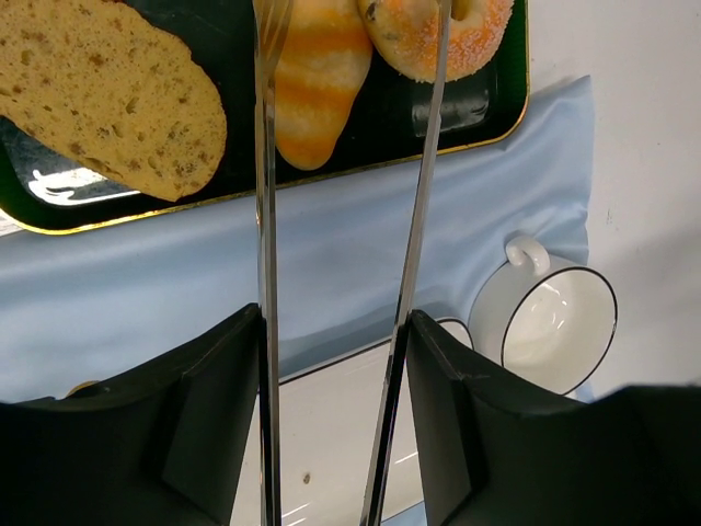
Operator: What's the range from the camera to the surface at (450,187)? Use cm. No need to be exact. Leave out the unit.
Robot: 29
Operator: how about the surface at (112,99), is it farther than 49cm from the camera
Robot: no
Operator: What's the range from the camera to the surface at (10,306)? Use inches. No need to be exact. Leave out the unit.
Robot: 9
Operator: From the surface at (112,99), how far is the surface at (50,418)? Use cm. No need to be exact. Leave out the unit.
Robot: 20
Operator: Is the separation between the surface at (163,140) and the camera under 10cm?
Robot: no
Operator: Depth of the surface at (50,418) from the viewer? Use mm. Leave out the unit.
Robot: 45
